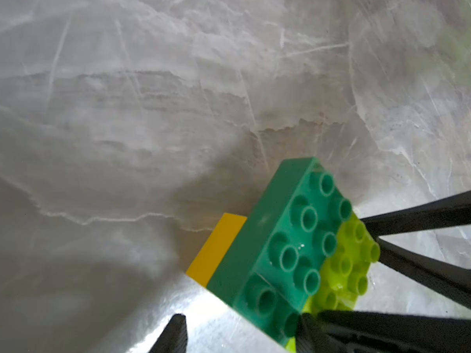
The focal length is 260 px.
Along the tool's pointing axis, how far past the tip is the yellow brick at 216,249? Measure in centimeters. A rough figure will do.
Roughly 3 centimeters.
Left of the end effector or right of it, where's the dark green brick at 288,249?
Right, I think.
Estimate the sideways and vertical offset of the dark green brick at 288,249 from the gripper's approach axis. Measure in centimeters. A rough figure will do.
Go 2 centimeters right and 2 centimeters up.
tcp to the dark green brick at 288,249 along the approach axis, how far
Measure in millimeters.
Around 15 millimeters to go.
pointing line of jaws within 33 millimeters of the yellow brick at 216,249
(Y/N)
Y
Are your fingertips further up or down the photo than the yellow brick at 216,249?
In the photo, the fingertips appear further down.
